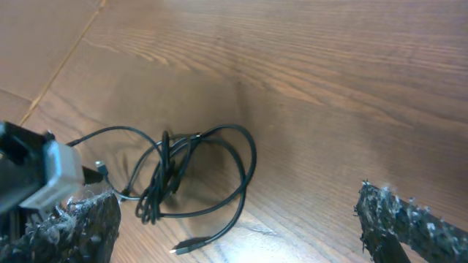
**Question:** Could you tell me how far to the left or right the small plug located at (187, 245) is from the fingers? In inches, please. Digits only. Count left as positive.
**Answer:** 2.6

**Question:** How big a vertical shift, in the gripper frame, aims the gripper at the small plug located at (187, 245)? In inches, please. Digits only. Count up as positive.
**Answer:** -8.8

**Question:** how far forward along the gripper's axis is the small plug located at (187, 245) relative to the finger tips
In inches, please. Digits only.
**Answer:** 6.7

